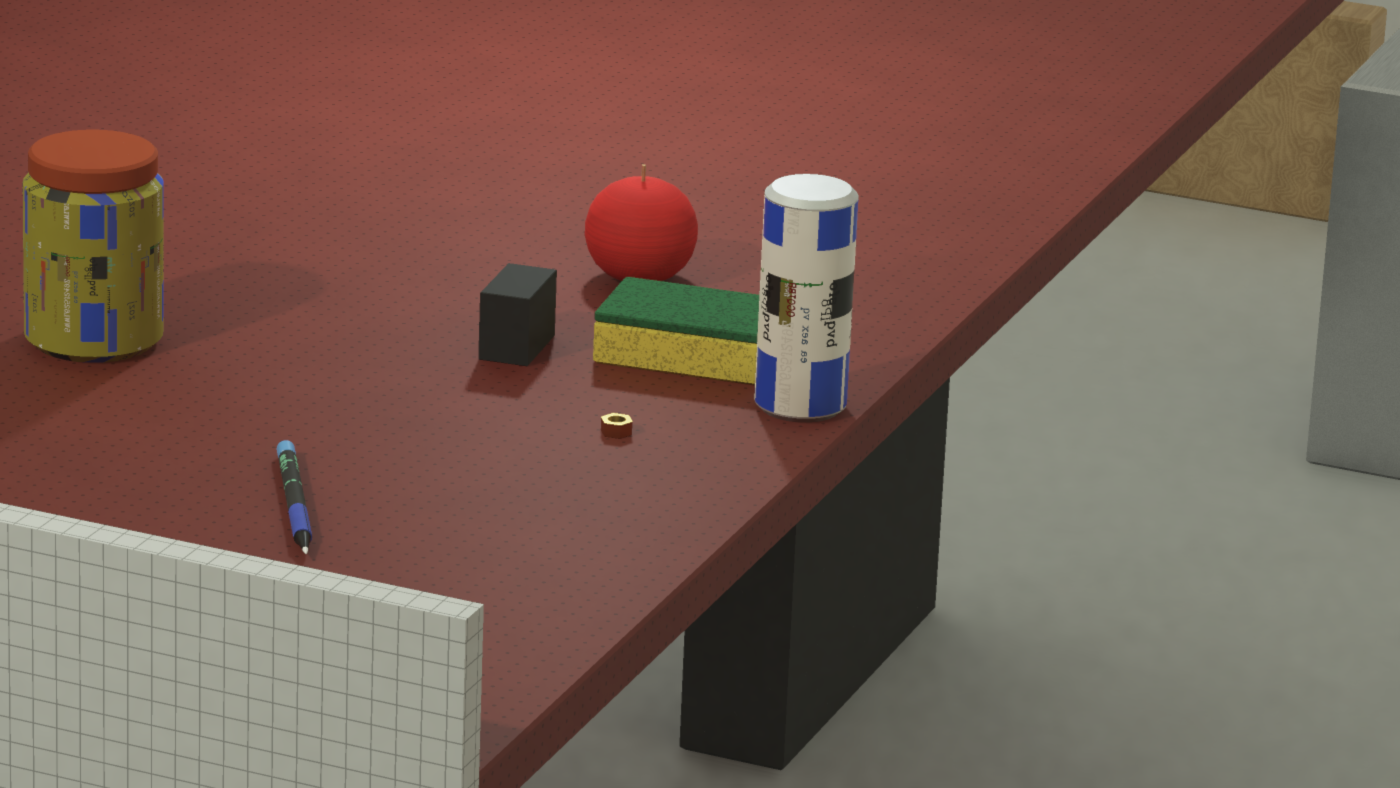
distance from the nut at (616, 425) to the pen at (294, 494) is roughly 0.7 ft
From the lens, the can at (806, 297) is about 9.2 ft away.
The range from the camera to the jar at (93, 246) is 9.3 ft.
In this image, the depth of the pen at (294, 494) is roughly 8.8 ft.
Comparing the nut at (616, 425) with the point at (985, 537), the object at greater depth is the point at (985, 537).
Measured from the camera, the point at (50, 163) is 9.3 ft away.
